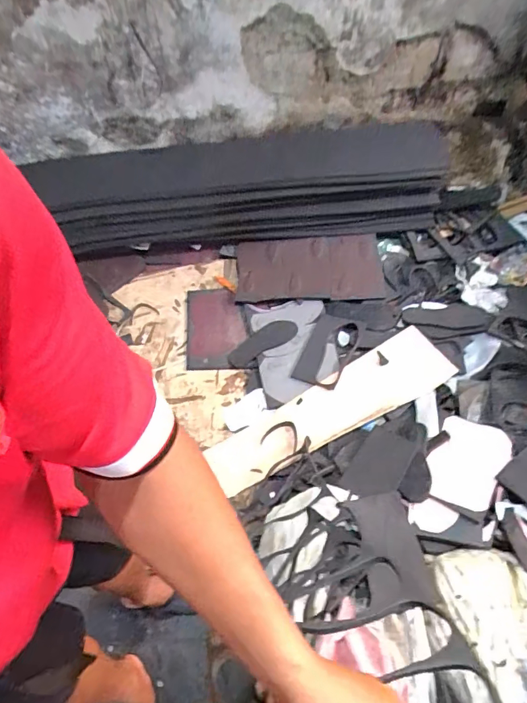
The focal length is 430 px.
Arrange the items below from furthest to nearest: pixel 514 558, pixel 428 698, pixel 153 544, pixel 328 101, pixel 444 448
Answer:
1. pixel 328 101
2. pixel 444 448
3. pixel 514 558
4. pixel 428 698
5. pixel 153 544

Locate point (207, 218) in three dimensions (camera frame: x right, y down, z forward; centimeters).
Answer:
(-21.0, -49.8, 160.6)

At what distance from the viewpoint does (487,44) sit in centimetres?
126.4

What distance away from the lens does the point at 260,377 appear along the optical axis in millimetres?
1415

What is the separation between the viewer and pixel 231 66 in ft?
4.751

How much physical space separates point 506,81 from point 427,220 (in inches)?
19.50

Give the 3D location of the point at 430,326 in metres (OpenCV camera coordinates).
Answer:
(0.522, -0.079, 1.338)

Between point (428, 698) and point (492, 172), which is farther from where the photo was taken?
point (492, 172)

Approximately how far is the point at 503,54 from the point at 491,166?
13.88 inches

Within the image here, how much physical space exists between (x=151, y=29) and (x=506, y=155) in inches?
52.74

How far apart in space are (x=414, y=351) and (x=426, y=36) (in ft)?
3.061

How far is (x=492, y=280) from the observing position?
4.456 feet

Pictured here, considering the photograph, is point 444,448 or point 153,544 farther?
point 444,448

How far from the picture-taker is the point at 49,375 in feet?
0.784

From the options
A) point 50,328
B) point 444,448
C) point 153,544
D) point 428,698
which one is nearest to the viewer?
point 50,328

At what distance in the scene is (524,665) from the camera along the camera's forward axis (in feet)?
2.412

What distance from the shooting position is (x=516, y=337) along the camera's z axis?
1.260 m

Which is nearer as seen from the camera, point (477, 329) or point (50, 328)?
point (50, 328)

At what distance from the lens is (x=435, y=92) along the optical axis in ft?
4.794

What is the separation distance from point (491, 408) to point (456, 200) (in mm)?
727

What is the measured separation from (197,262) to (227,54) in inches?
27.64

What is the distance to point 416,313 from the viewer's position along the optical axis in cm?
137.5

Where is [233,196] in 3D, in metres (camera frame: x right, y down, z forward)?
(-0.107, -0.553, 1.533)
